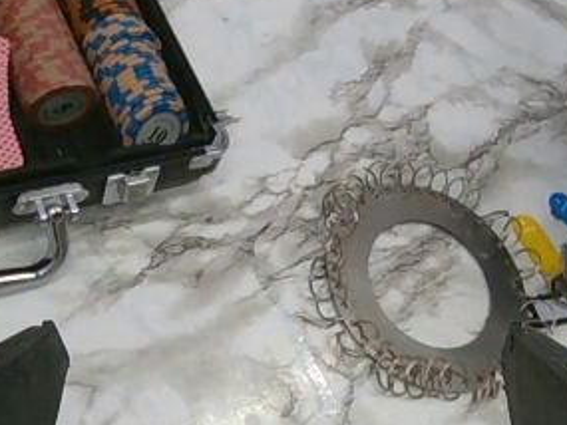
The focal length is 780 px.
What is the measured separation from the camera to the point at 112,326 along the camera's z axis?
0.388 m

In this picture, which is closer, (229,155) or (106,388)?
(106,388)

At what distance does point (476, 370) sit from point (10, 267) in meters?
0.264

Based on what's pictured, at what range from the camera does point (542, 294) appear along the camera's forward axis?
502 mm

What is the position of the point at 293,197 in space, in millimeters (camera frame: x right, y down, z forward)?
(6, -9, 471)

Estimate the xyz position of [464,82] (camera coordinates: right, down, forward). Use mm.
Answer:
(136, -97, 586)

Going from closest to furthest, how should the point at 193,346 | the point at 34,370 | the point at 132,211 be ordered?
the point at 34,370
the point at 193,346
the point at 132,211

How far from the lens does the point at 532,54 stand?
636 mm

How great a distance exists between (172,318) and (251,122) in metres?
0.146

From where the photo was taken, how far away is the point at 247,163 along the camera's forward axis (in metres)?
0.471

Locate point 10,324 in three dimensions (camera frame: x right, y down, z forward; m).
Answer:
(-0.128, 0.053, 0.369)

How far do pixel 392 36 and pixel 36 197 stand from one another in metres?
0.316

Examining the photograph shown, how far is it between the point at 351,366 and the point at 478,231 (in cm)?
14.4

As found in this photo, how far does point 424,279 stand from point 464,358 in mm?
54

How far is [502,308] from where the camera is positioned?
484 mm

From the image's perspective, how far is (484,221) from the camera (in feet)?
1.698

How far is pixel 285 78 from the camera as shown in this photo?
51.9cm

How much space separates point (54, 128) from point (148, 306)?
10.6 centimetres

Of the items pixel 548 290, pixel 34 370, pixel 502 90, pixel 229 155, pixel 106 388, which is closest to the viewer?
pixel 34 370

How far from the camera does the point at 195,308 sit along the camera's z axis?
0.410 m

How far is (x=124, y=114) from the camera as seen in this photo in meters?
0.411

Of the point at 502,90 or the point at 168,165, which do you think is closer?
the point at 168,165

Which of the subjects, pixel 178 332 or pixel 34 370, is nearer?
pixel 34 370
